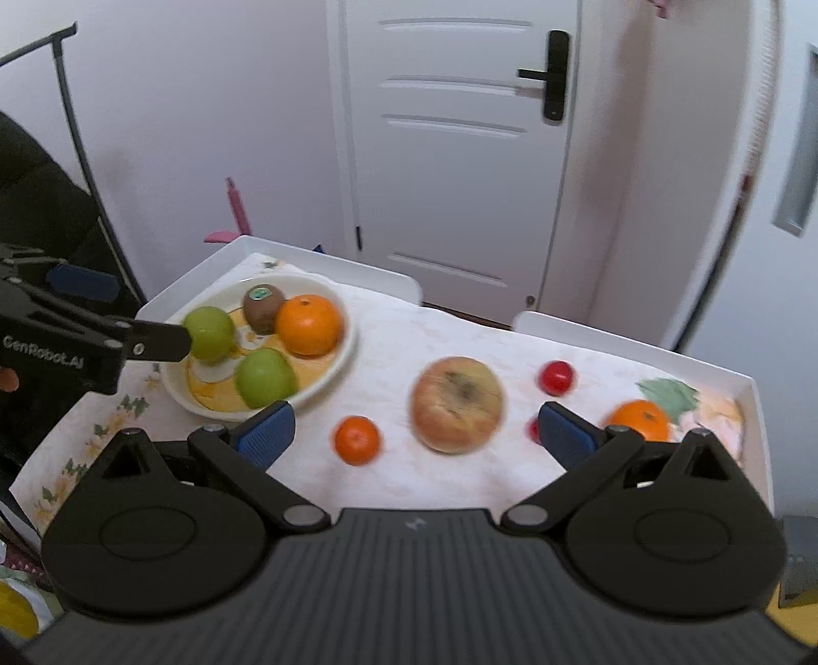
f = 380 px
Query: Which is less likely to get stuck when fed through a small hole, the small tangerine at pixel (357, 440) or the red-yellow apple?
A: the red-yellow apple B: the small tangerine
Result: B
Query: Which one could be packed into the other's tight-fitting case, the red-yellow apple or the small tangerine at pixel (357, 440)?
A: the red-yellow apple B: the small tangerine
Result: B
